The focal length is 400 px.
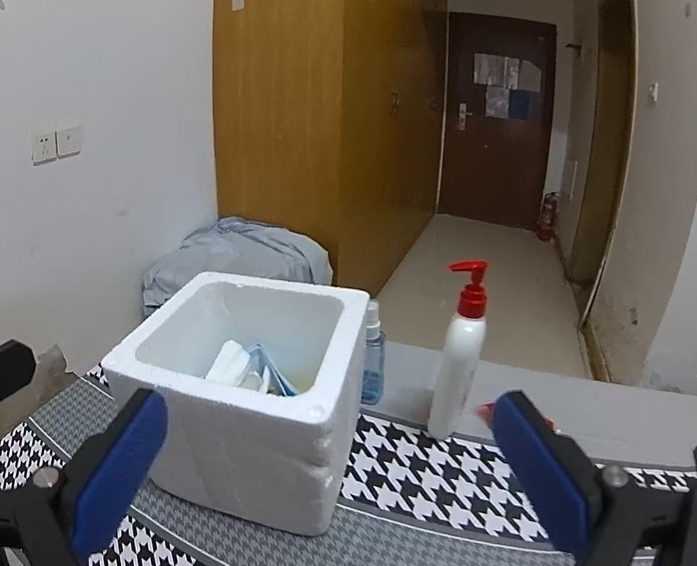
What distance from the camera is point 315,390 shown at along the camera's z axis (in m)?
0.24

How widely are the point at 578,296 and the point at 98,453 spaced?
2.80 m

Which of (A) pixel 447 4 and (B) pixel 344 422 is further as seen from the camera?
(A) pixel 447 4

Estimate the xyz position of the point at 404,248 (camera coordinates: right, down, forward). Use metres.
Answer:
(0.391, -0.239, 2.725)

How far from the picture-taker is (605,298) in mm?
1698

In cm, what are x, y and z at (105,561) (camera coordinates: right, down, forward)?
(-21.0, 24.7, 22.9)

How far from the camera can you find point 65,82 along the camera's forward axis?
81.4 centimetres

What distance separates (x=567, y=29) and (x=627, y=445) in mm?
3772

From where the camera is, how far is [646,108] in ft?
4.11

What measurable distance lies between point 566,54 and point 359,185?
2.81 m

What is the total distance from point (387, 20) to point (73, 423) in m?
1.91

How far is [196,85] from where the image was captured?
1335 millimetres

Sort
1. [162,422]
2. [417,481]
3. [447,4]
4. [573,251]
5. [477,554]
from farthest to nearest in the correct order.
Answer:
[447,4]
[573,251]
[417,481]
[477,554]
[162,422]

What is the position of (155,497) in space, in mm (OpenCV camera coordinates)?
(-184, 210, 306)

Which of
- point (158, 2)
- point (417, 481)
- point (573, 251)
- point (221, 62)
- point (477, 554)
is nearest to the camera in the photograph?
point (477, 554)

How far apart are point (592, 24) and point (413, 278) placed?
2.37m

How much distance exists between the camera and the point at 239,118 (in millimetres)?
1452

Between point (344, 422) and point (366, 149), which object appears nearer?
point (344, 422)

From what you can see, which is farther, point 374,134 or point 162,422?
point 374,134

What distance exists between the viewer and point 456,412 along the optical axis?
0.39 meters

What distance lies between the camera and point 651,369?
110.9 centimetres

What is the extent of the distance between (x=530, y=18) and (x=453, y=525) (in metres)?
3.92

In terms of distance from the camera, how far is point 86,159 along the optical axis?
97.7 cm
